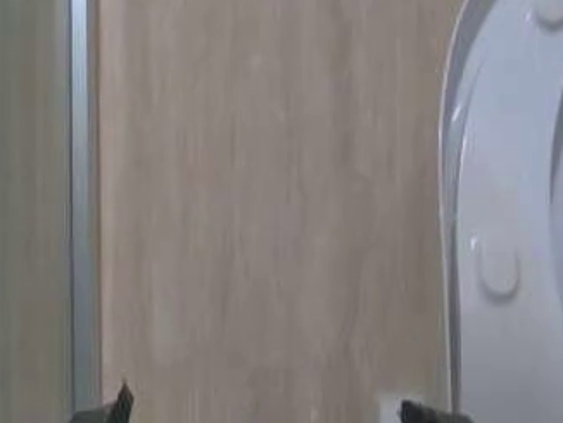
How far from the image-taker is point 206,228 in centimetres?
79.3

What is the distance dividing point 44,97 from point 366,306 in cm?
48.0

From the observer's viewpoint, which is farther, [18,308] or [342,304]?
[342,304]

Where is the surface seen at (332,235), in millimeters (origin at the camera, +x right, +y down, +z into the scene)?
(68, 26, 796)

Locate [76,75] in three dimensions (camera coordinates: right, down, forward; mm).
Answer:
(-282, -140, 755)

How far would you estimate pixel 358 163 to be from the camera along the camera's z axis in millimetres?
808

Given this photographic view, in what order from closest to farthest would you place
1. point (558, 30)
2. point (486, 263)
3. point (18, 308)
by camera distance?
1. point (486, 263)
2. point (558, 30)
3. point (18, 308)

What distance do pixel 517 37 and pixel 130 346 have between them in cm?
55.6

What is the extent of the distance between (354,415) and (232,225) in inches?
10.25

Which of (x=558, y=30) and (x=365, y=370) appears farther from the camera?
(x=365, y=370)

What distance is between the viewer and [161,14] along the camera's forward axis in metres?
0.82

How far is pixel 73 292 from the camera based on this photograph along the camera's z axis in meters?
0.74

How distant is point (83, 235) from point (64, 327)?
9.6 cm

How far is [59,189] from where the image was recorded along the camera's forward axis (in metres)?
0.73

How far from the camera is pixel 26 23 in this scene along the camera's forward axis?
658mm

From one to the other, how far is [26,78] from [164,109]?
203mm

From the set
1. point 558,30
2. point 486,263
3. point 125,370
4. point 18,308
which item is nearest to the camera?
point 486,263

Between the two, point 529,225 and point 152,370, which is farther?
point 152,370

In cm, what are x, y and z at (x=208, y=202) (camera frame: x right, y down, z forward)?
(-10.8, -0.9, 79.7)

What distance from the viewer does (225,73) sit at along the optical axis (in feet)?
2.69

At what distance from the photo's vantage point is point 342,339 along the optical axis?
2.560ft

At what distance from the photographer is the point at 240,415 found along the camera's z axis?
2.497 ft

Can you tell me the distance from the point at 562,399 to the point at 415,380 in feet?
1.21
